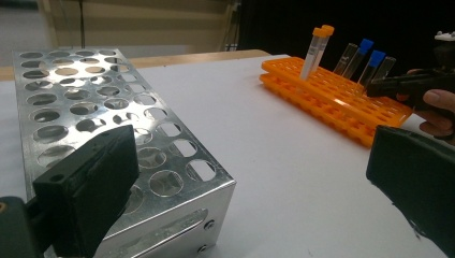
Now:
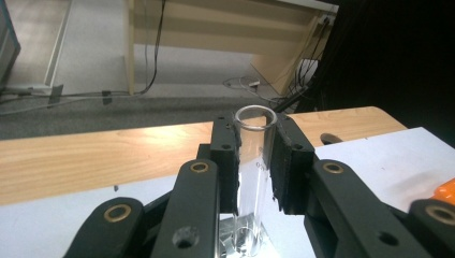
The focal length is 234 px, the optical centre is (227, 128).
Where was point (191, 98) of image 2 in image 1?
hidden
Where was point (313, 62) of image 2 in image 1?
[236, 45]
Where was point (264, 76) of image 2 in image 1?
hidden
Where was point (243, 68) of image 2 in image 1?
hidden
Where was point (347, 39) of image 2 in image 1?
[253, 18]
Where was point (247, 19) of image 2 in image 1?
[167, 13]
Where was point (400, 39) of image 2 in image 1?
[291, 11]
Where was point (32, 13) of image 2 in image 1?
out of view
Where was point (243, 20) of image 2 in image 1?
[163, 14]
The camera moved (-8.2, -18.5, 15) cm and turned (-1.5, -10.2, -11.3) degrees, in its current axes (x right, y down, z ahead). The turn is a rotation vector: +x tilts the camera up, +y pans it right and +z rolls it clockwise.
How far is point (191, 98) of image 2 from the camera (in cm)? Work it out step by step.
Match in image 1: hidden, so can't triangulate
Depth ≈ 161.0 cm
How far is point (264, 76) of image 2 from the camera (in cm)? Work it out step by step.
Match in image 1: hidden, so can't triangulate
Depth ≈ 206.5 cm
